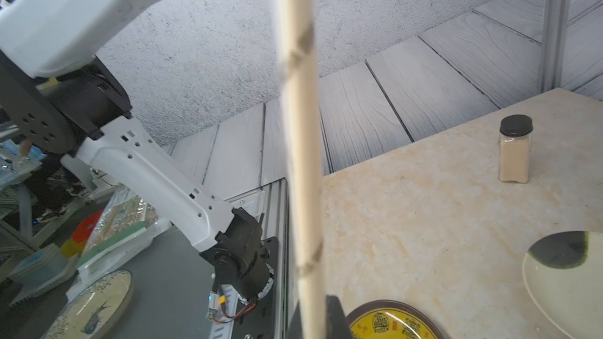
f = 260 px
[request] Whats the length of the spice jar at (515,129)
(Unit: m)
[reply] 0.108 meters
